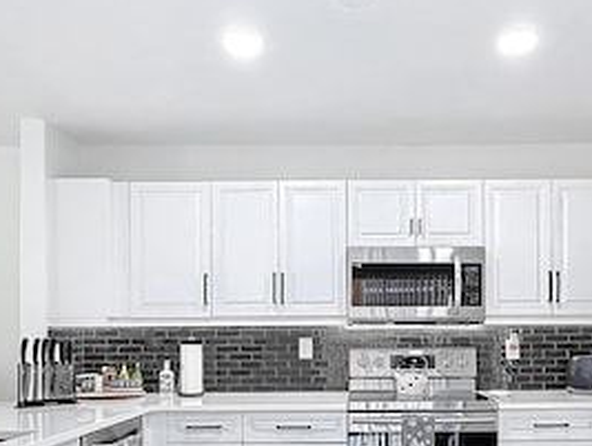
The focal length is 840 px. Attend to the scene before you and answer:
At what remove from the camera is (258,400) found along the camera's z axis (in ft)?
14.7

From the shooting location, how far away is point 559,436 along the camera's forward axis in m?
4.21

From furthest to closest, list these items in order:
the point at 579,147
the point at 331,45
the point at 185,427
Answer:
the point at 579,147 → the point at 185,427 → the point at 331,45

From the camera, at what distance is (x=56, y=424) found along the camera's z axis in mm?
3159

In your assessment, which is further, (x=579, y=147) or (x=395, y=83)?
(x=579, y=147)

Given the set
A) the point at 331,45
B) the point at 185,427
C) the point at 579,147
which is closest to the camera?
the point at 331,45

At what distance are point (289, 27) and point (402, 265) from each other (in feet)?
5.57

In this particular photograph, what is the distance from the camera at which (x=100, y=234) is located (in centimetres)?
490

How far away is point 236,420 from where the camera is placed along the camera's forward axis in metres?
4.32

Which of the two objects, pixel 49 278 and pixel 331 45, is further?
pixel 49 278

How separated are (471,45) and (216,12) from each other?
3.52 feet

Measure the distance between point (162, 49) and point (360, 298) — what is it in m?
1.75

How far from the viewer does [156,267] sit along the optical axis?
4.89 metres

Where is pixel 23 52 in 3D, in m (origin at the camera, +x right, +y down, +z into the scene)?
(-1.16, -0.71, 3.84)

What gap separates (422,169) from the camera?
17.1 feet

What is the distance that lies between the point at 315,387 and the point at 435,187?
1400mm

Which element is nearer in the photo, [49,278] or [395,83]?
[395,83]

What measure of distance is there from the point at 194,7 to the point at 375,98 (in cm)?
124

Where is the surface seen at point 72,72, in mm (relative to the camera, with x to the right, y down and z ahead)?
(-1016, -670, 4067)

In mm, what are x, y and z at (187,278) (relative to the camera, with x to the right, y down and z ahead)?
(-618, 329, 4860)

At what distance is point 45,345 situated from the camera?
4.16 metres

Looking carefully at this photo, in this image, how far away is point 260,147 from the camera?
531 cm

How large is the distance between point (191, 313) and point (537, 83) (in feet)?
7.44
